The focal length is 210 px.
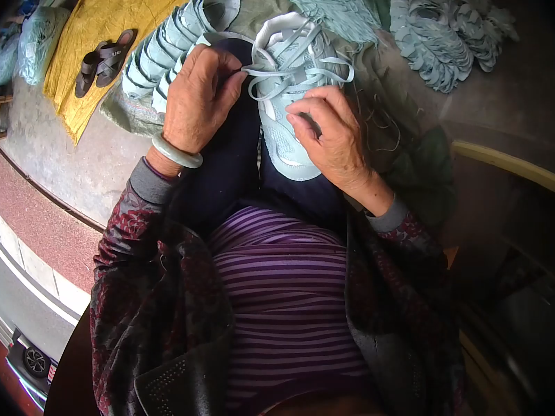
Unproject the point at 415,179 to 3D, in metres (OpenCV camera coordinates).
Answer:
(0.581, -0.120, 0.759)

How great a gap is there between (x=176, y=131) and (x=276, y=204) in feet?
0.631

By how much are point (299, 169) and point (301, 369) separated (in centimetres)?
25.6

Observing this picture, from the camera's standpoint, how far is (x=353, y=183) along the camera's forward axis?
256mm

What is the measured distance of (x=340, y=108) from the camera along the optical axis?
0.216 meters

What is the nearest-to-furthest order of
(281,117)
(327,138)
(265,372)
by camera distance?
(265,372) < (327,138) < (281,117)

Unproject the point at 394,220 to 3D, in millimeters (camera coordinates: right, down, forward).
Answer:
(163, 18, 266)

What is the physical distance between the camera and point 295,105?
22.4 cm

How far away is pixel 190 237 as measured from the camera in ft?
0.956

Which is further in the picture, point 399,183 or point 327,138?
point 399,183

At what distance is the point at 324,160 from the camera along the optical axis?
244 mm

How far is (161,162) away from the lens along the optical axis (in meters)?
0.215

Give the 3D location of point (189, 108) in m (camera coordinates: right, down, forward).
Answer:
(-0.087, -0.098, 0.181)

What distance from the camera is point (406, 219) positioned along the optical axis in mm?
267

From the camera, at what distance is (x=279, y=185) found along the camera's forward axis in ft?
1.148

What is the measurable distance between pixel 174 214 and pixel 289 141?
211 millimetres

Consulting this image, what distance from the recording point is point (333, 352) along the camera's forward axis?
158 millimetres

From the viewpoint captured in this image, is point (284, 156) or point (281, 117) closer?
point (281, 117)

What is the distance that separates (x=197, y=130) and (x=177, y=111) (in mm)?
30

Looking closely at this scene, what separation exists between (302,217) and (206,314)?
0.213 m

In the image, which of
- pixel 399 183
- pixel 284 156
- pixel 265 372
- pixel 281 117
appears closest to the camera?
pixel 265 372

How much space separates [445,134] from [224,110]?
3.778ft
